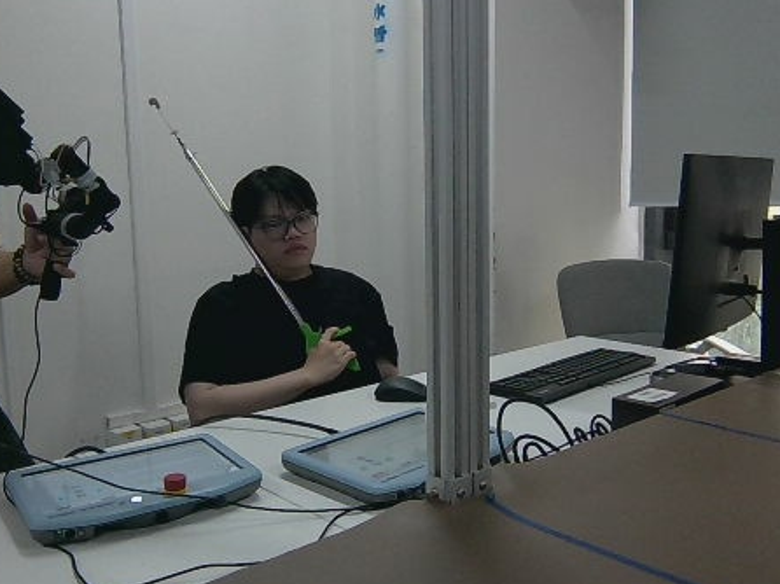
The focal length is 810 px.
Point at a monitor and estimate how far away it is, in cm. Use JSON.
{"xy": [728, 249], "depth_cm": 144.9}
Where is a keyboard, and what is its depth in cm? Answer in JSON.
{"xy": [572, 375], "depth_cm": 163.7}
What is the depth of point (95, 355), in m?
2.57
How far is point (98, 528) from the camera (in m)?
0.98
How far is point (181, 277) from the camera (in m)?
2.73
